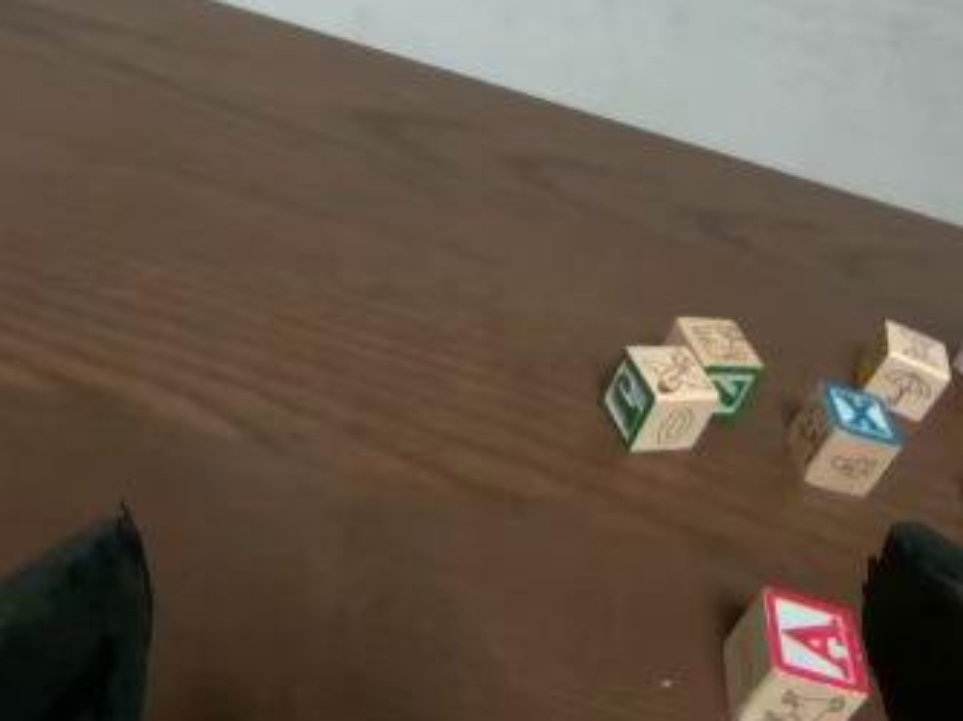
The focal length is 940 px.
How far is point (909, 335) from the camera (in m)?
0.438
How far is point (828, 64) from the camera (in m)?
0.599
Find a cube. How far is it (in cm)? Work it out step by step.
Pixel: (903, 370)
Edge pixels: (873, 346), (938, 393)
Size in pixels = sqrt((938 - 873)**2 + (393 - 346)**2) = 80 px
Real size ~ 3.5 cm
Distance from the camera = focal length * real size / size in pixels = 940 * 3.5 / 80 = 41.1 cm
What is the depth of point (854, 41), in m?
0.591
